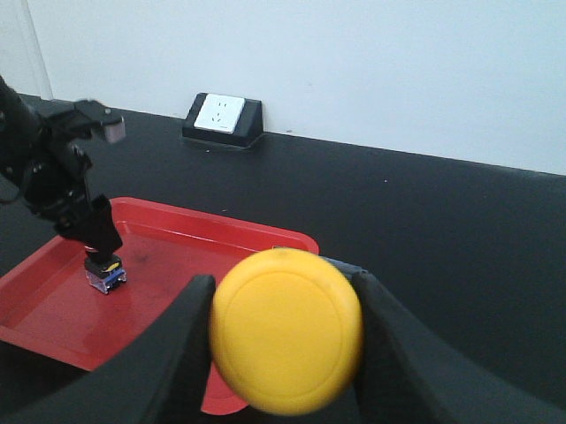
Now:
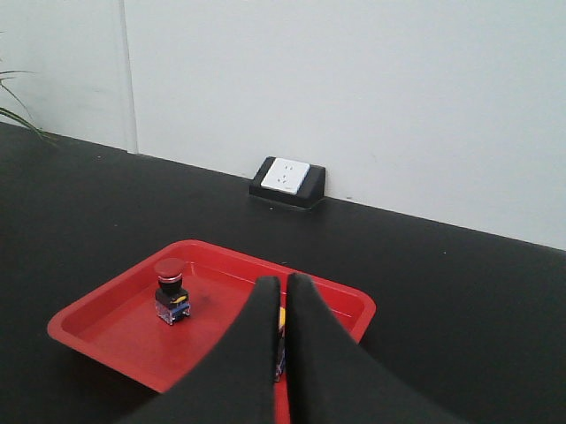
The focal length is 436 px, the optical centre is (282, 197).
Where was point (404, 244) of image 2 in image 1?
[347, 176]
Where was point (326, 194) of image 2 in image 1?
[265, 129]
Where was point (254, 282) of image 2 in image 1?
[193, 235]
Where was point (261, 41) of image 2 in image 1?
out of view
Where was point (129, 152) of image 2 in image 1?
[43, 98]
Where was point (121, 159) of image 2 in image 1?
[35, 109]
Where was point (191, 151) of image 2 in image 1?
[113, 92]
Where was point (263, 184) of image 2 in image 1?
[196, 124]
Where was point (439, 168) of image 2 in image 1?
[378, 93]
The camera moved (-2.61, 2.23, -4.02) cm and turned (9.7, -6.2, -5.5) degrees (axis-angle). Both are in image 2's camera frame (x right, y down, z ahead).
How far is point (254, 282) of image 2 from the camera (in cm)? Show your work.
In image 1: (193, 235)
Lens distortion: small
With the camera's turn undone = (193, 235) rotated by (-9.7, 6.2, 5.5) degrees = (233, 303)
Shift in x = 233 − 254 = -21 px
Pixels from centre = 233 − 282 = -49 px
Depth = (focal length × move right − pixels from centre × move ahead) / shift = (436 × (-2.61) − (-49) × (-4.02)) / (-21) = (-1137.96 − 196.98) / (-21) = -1334.94 / (-21) = 63.6 cm
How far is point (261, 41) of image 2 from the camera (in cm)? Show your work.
In image 1: out of view, so can't triangulate
Depth ≈ 93.3 cm
